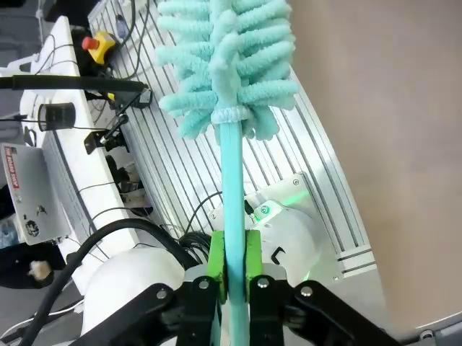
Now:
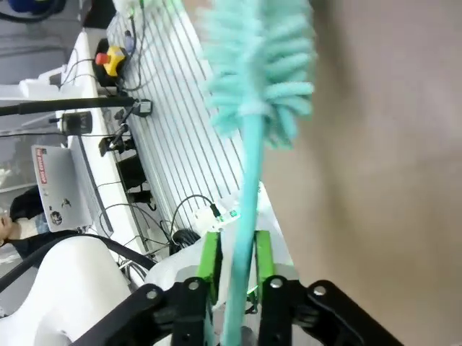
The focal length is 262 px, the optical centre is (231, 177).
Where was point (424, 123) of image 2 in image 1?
[430, 112]
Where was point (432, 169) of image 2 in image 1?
[438, 141]
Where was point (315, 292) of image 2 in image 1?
on the gripper
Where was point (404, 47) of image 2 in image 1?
[413, 64]
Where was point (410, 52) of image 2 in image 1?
[417, 66]
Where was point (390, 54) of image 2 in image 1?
[405, 68]
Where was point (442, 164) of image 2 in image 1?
[444, 137]
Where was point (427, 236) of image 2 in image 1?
[442, 187]
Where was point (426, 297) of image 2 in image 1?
[448, 234]
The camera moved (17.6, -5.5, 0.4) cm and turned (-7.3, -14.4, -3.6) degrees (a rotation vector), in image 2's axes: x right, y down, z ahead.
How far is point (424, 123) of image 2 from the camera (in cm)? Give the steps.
Match in image 1: (430, 112)
Lens distortion: too large to triangulate
Depth ≈ 19.5 cm
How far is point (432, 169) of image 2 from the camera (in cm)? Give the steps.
Match in image 1: (438, 141)
Lens distortion: too large to triangulate
Depth ≈ 19.6 cm
